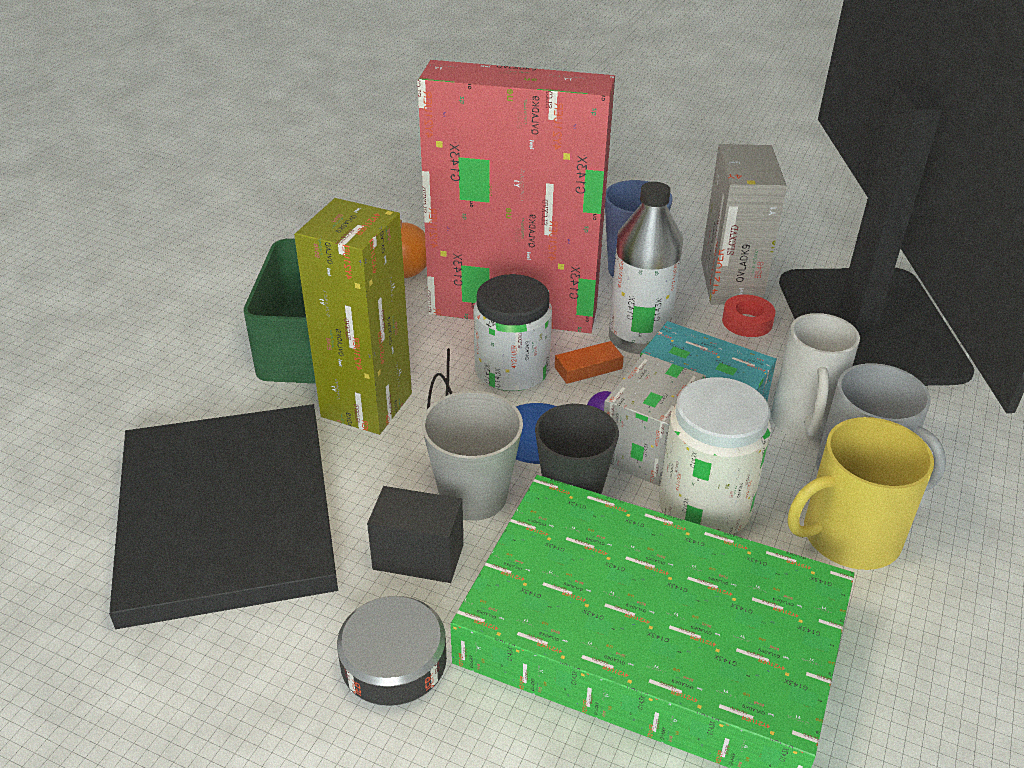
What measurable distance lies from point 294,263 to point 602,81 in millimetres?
410

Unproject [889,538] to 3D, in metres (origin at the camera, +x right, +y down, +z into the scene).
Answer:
(0.325, 0.133, 0.874)

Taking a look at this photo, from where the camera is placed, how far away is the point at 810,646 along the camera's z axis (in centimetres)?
77.0

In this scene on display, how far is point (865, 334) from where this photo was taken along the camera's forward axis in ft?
3.770

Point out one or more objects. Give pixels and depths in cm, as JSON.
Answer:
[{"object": "mug", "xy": [812, 373], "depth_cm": 97.6}, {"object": "box", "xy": [356, 312], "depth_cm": 93.3}]

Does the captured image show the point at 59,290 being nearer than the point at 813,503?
No

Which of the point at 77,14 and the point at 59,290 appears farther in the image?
the point at 77,14

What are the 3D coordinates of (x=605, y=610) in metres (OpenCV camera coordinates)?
(0.073, 0.177, 0.794)

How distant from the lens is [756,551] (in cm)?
84.2

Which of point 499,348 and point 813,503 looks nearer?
point 813,503

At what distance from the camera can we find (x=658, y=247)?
1048 mm

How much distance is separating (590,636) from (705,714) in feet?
0.336

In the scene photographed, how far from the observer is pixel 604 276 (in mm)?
1252

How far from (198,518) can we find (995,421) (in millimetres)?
798

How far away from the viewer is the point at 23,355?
1.118 meters

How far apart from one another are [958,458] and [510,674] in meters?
0.517

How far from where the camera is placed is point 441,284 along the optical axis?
1.155 meters

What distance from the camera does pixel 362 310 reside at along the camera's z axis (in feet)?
3.048
